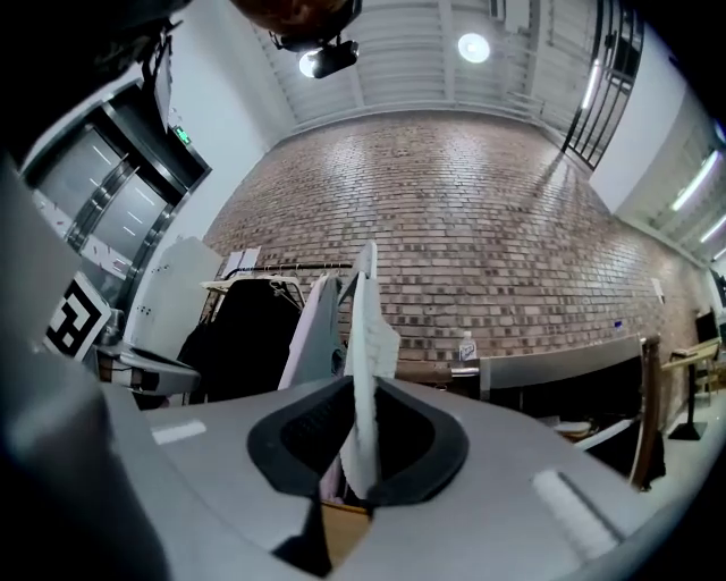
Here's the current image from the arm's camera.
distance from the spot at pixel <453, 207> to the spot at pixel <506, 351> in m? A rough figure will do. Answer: 1.03 meters
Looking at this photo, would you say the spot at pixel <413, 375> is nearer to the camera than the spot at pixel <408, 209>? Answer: Yes
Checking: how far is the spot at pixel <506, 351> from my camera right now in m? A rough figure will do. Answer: 0.70 meters
